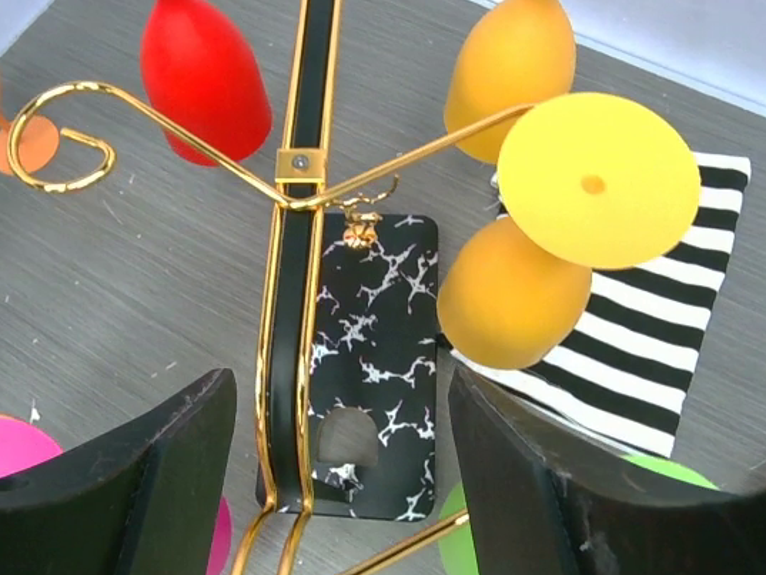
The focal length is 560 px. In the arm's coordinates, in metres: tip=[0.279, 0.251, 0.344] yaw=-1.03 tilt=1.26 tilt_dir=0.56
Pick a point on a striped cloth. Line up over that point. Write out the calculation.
Striped cloth: pixel (618, 378)
Where the gripper would land: (374, 487)
Error right in the picture ≈ 0.203 m
Error up in the picture ≈ 0.083 m
Picture right, in the arm's axes = (cos(yaw), sin(yaw)) = (cos(-1.03), sin(-1.03)) = (0.515, -0.857)
Picture up, in the arm's axes = (-sin(yaw), cos(yaw)) = (0.857, 0.515)
Move = error right · picture right + error up · picture up = 0.203 · (0.515, -0.857) + 0.083 · (0.857, 0.515) = (0.176, -0.131) m
Target = tip + move = (0.279, 0.251) + (0.176, -0.131) = (0.455, 0.120) m
Distance to move = √(0.176² + (-0.131)²) = 0.219 m
Lined up to begin with (within 0.02 m)? 0.219 ≥ 0.02, so no
